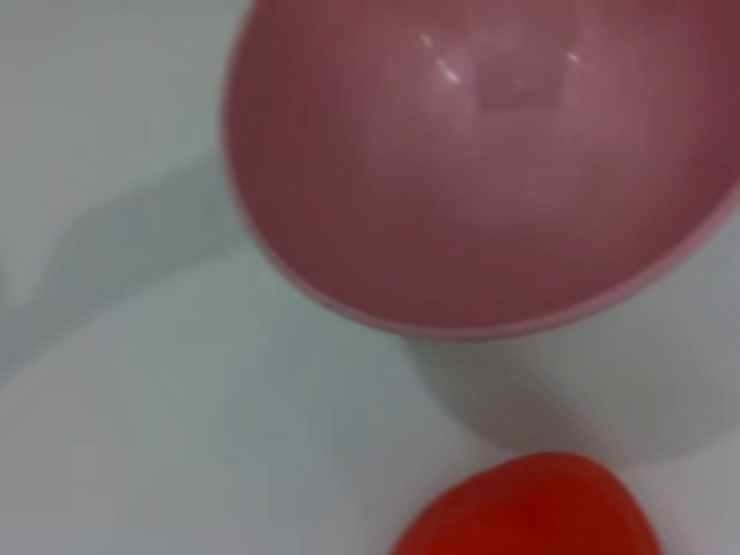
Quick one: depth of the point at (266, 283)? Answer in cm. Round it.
28 centimetres.

